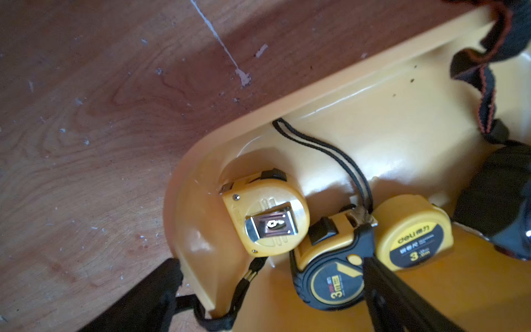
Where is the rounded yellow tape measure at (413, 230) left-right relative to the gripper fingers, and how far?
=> Centering the tool tip on the rounded yellow tape measure at (413, 230) calls for a sideways translation of 0.099 m right.
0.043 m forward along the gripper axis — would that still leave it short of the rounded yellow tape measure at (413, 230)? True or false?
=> false
